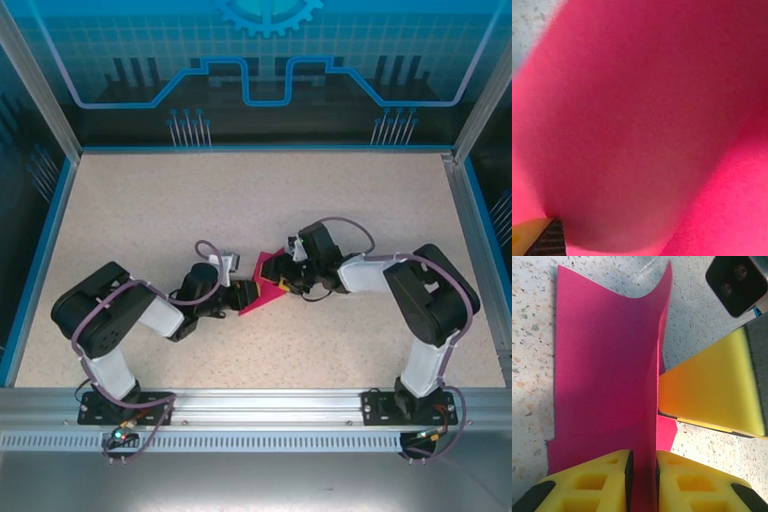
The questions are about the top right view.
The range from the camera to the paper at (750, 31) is 0.077 m.
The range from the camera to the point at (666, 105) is 0.085 m.
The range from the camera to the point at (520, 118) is 0.092 m.
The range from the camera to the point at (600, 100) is 0.086 m.
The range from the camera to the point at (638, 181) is 0.094 m.
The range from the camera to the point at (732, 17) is 0.076 m.
